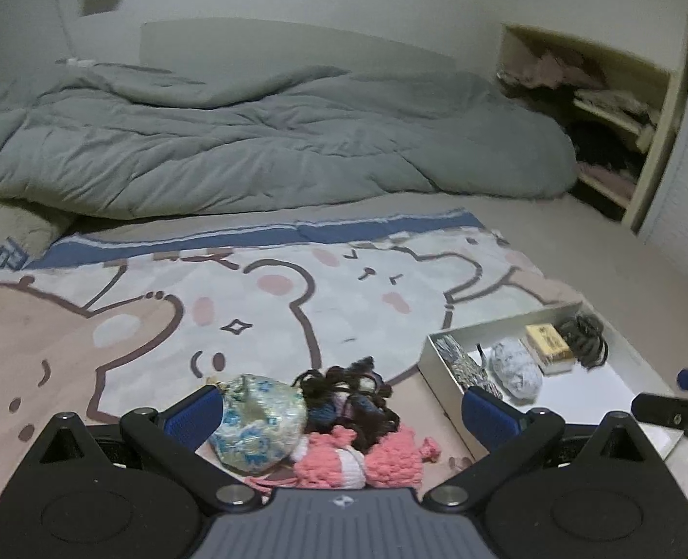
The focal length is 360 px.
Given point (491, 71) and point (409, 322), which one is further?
point (491, 71)

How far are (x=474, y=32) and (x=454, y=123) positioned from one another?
611 mm

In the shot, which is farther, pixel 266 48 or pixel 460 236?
pixel 266 48

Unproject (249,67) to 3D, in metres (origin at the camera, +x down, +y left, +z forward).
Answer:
(-0.684, 0.297, 0.997)

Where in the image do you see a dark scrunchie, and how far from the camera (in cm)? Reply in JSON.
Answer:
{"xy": [348, 395], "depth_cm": 30.9}

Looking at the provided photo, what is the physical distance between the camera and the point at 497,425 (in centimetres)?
10.3

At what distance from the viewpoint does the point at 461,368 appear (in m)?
0.38

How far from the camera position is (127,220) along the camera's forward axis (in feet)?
2.03

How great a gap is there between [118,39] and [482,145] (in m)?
1.17

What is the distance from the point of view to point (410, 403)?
14.54 inches

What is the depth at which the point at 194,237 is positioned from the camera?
1.846 feet

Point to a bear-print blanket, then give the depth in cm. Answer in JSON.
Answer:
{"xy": [246, 310], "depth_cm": 44.2}

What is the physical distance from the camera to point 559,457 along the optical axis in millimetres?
74

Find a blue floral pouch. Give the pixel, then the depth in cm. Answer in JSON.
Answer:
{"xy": [258, 424], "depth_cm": 28.1}

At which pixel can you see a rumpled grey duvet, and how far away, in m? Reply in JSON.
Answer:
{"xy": [246, 154], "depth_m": 0.691}

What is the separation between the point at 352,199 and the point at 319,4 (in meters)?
0.78

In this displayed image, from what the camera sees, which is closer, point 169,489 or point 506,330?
point 169,489

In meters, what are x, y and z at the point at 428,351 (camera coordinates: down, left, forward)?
(0.079, -0.093, 0.389)

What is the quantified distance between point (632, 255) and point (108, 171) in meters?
1.32

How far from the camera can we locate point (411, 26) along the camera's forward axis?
1.12m

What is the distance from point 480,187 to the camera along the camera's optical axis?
3.078 ft
